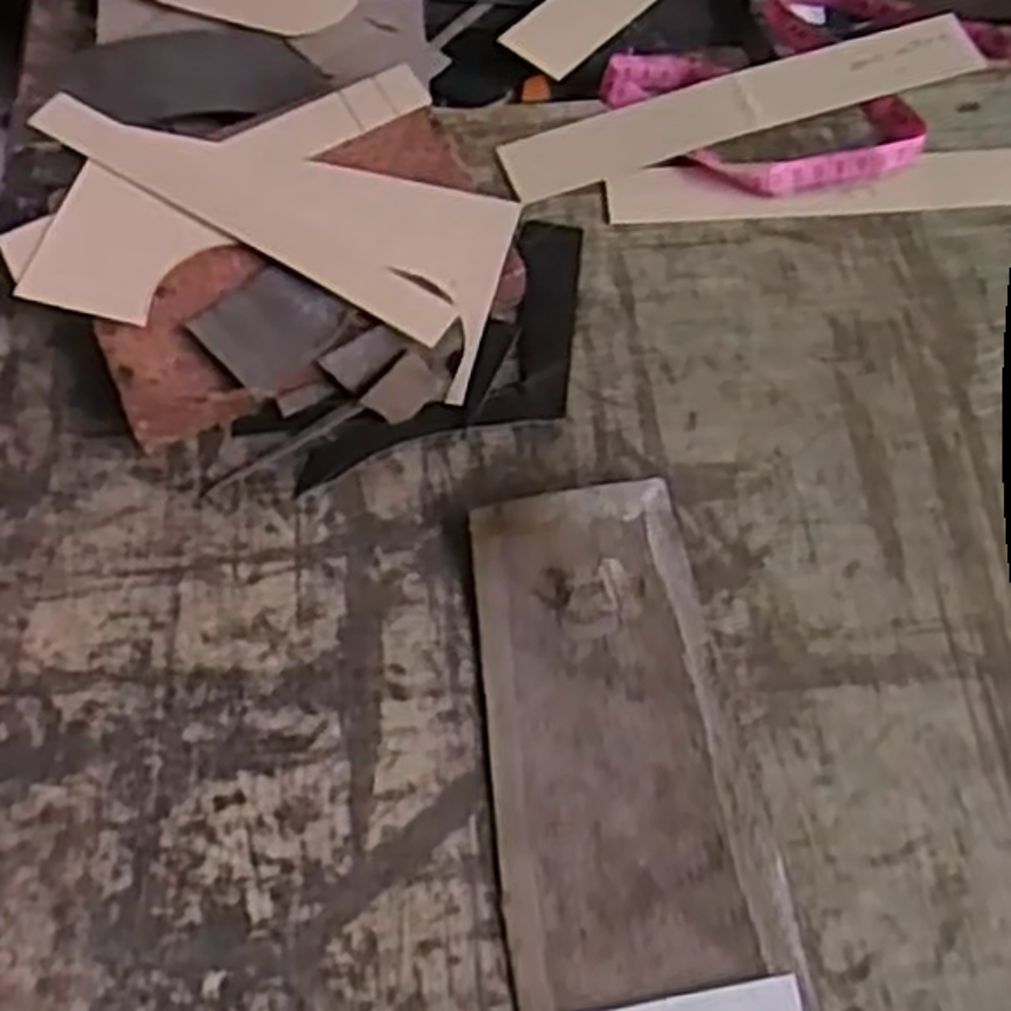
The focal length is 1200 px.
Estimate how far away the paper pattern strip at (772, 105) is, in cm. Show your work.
Edges: (504, 176), (970, 38)
Real size ≈ 23.5 cm
Size in pixels = √((970 − 504)² + (176 − 38)²) = 486 px
Distance from the camera = focal length × real size ÷ size in pixels = 1200 × 23.5 ÷ 486 = 58.0 cm
